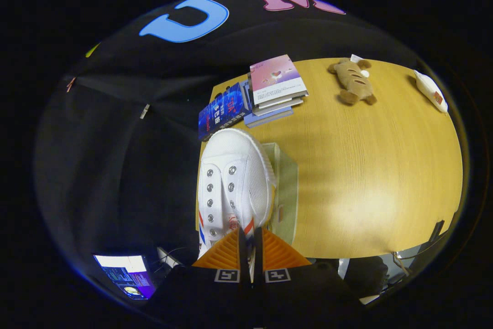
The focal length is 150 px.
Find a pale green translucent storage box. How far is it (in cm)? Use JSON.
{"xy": [286, 191], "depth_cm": 29.9}
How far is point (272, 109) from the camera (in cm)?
43.2
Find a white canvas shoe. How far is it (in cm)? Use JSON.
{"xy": [229, 177], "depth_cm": 14.4}
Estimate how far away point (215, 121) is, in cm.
56.6
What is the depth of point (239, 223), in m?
0.14
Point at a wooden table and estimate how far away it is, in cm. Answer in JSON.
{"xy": [367, 174], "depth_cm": 30.5}
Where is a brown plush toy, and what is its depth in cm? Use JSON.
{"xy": [353, 82], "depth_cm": 28.4}
